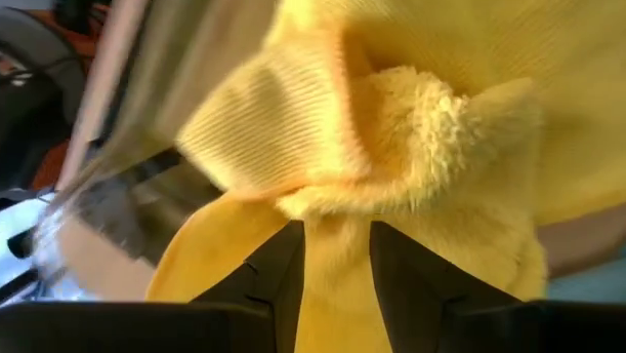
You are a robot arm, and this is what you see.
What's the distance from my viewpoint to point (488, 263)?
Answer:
About 11.8 centimetres.
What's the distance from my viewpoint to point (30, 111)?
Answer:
About 67.6 centimetres.
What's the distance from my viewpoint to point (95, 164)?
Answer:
About 19.9 centimetres.
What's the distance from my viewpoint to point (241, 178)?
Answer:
About 12.9 centimetres.
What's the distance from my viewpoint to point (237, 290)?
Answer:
About 6.2 centimetres.
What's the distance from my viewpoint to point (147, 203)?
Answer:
About 20.4 centimetres.
